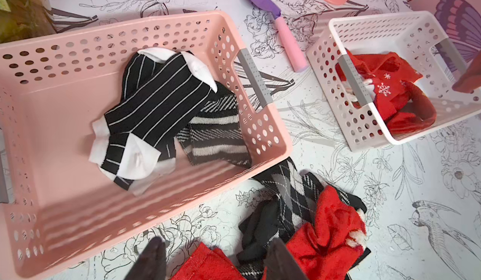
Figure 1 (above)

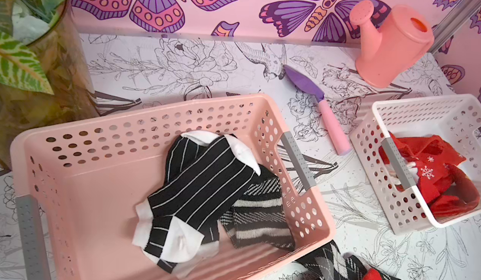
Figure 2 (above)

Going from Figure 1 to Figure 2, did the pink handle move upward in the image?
no

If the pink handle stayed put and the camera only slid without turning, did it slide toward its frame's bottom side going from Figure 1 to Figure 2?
no

